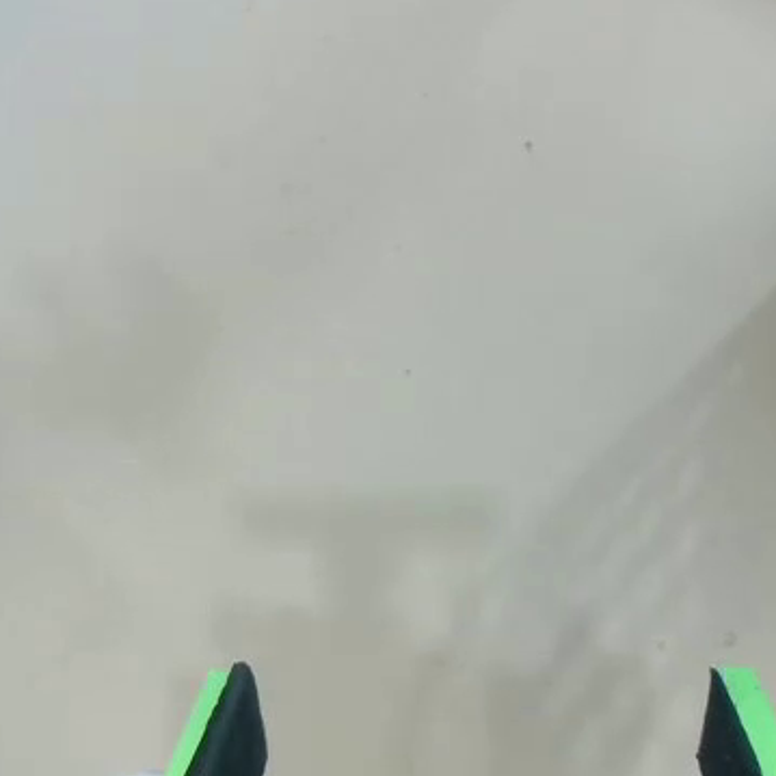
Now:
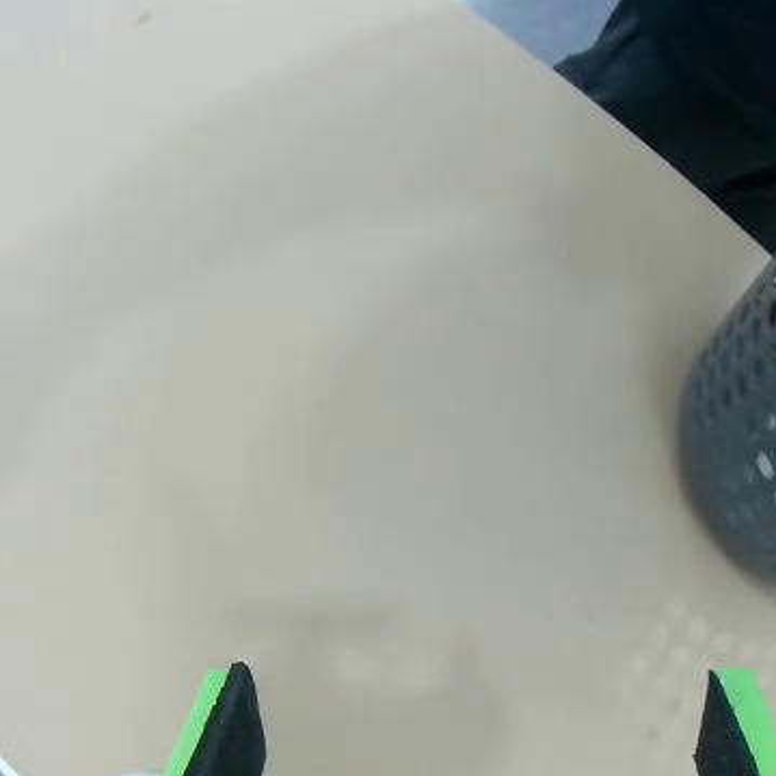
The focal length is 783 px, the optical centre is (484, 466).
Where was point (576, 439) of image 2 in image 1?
[694, 337]
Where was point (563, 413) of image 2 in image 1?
[670, 294]
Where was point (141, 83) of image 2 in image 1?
out of view
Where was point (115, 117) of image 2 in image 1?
out of view
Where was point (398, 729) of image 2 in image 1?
out of view
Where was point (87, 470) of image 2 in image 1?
out of view
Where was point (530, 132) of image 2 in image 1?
out of view
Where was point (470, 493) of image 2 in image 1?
[519, 439]
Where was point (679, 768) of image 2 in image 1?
out of view
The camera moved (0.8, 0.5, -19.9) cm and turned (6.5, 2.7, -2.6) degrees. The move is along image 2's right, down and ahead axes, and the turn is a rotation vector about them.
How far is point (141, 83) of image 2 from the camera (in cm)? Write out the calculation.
Same point in image 1: out of view, so can't triangulate
Depth ≈ 46.6 cm
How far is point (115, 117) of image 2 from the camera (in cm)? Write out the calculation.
Same point in image 1: out of view, so can't triangulate
Depth ≈ 45.6 cm
